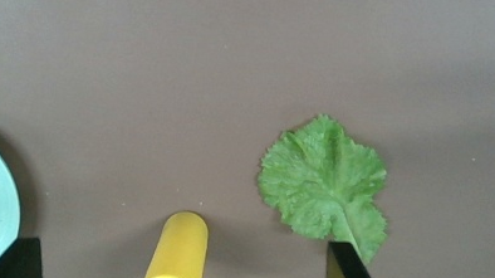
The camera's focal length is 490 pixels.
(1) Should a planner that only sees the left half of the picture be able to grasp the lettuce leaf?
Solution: no
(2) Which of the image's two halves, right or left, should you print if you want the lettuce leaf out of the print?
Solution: left
